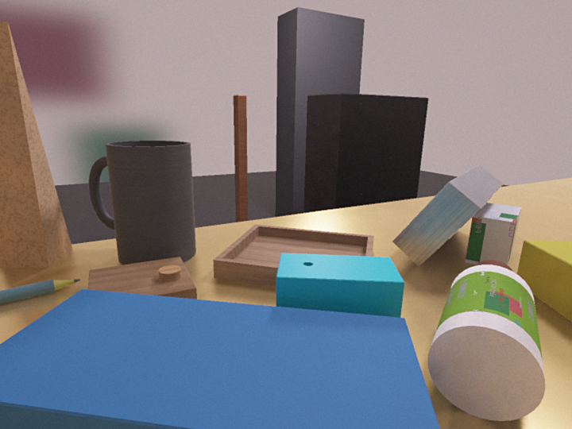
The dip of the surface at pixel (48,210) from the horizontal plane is 90°.
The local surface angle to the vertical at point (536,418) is 90°.
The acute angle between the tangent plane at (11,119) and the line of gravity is 0°.
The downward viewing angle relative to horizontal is 15°.
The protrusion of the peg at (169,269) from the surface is 0.7 cm.
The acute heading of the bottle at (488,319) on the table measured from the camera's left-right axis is 59°.
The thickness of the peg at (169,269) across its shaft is 1.7 cm.
